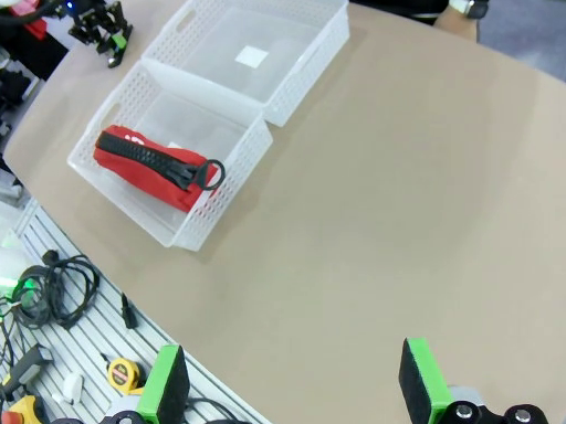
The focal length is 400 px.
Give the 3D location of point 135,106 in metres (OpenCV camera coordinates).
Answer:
(-0.258, -0.187, 0.659)

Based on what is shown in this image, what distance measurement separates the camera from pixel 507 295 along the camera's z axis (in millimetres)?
401

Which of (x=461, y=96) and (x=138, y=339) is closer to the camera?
(x=461, y=96)

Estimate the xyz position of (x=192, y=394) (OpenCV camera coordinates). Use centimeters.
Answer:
(-15.3, 30.5, 61.7)

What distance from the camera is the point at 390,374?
41.6 cm

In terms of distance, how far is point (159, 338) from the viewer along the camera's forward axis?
0.67 meters

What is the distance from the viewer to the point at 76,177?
689mm

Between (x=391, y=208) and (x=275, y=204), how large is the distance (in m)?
0.15

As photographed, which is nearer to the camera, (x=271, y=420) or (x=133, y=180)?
(x=271, y=420)

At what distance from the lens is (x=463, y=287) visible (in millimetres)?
422

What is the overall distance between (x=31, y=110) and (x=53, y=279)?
423 mm

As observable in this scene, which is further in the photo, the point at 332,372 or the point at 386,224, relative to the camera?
the point at 386,224

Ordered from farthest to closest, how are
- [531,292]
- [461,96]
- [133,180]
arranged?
[133,180] → [461,96] → [531,292]

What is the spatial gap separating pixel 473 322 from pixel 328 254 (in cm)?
19.2

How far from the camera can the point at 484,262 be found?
0.42 m

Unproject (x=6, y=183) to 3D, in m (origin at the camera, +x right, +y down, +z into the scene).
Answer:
(-1.758, -0.206, 2.135)

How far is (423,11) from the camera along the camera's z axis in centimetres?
64.4

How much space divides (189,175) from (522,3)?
1.90 meters

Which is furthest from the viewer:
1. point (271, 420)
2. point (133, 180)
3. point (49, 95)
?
point (49, 95)

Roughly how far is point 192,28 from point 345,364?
610mm

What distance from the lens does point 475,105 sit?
0.49m

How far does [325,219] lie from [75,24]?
641mm

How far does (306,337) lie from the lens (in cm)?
46.2
